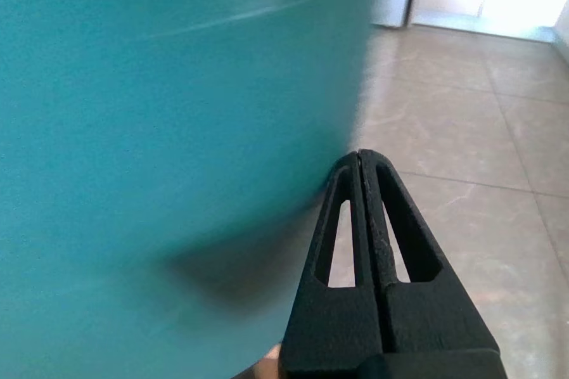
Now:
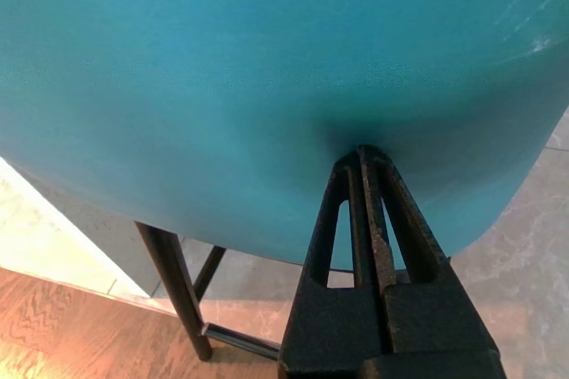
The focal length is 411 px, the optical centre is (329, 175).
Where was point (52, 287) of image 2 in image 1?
out of view
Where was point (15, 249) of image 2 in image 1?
out of view
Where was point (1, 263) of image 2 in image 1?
out of view
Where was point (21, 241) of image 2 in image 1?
out of view
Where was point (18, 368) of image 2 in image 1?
out of view
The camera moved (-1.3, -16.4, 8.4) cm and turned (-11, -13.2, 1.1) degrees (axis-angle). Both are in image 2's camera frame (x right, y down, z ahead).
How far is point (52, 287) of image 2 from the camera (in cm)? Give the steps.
Same point in image 1: out of view, so can't triangulate
Estimated depth ≈ 88.4 cm
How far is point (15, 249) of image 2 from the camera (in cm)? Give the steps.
Same point in image 1: out of view, so can't triangulate
Estimated depth ≈ 95.7 cm
